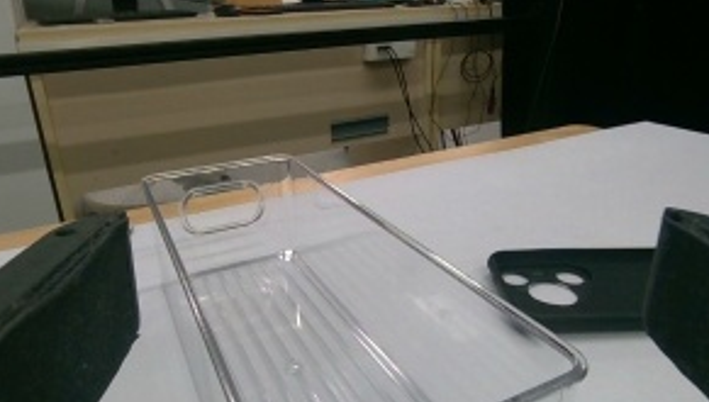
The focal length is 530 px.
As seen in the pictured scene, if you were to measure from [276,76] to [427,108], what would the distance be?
21.74 inches

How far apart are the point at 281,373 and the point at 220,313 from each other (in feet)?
0.228

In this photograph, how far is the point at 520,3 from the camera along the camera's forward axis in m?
1.496

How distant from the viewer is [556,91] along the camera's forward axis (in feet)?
5.025

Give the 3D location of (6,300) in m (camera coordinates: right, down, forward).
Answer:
(-0.041, 0.012, 0.061)

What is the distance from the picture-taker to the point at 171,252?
0.225 metres

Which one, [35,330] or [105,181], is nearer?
[35,330]

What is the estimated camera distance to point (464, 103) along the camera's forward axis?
187.2 centimetres

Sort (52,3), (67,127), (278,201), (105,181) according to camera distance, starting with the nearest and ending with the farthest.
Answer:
(278,201) < (67,127) < (105,181) < (52,3)

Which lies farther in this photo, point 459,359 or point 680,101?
point 680,101

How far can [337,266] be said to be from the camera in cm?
31.6

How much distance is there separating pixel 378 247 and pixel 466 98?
1.698 m

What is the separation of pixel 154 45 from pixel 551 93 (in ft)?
3.540

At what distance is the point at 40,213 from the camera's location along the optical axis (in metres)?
1.317

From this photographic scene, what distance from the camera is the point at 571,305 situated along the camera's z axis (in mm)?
315

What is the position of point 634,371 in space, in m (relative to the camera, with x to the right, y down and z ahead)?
(0.136, 0.083, 0.262)

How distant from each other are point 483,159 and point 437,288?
391 mm

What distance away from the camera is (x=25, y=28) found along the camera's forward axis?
4.060 feet

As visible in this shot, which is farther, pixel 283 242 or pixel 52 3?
pixel 52 3

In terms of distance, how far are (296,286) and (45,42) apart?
117.9cm

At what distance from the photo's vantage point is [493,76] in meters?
1.893

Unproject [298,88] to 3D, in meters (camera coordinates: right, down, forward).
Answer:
(-0.169, -0.334, 1.571)

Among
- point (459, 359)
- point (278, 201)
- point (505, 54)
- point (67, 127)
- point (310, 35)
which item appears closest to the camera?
point (459, 359)
